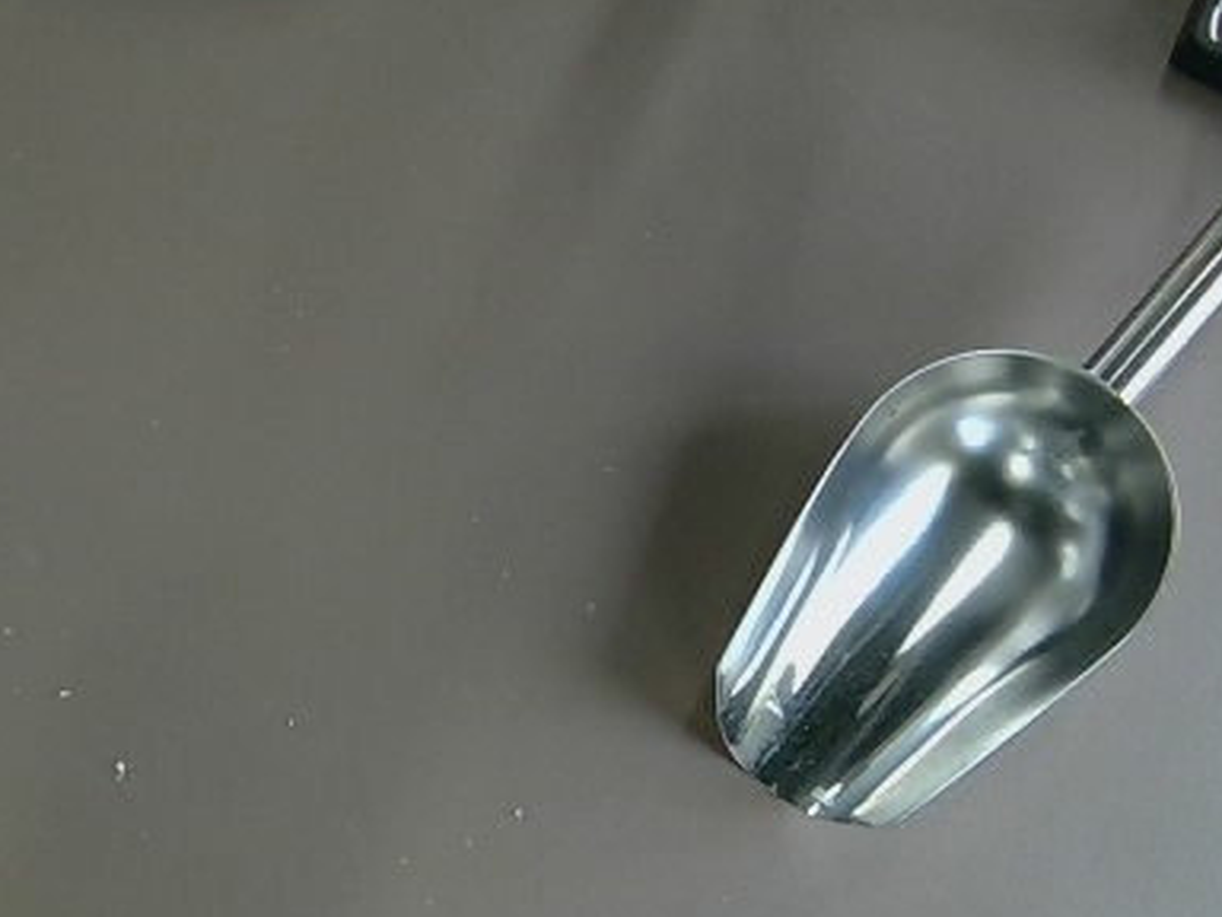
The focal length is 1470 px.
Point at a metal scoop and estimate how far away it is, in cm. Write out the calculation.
Location: (972, 552)
Opposite edges: (922, 369), (1159, 577)
Size in pixels = √((1159 - 922)² + (577 - 369)²) = 315 px
True size ≈ 8.8 cm
Depth = focal length · true size / size in pixels = 1470 · 8.8 / 315 = 41.1 cm
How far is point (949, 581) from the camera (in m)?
0.429
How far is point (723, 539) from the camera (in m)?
0.448
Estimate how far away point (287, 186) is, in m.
0.457
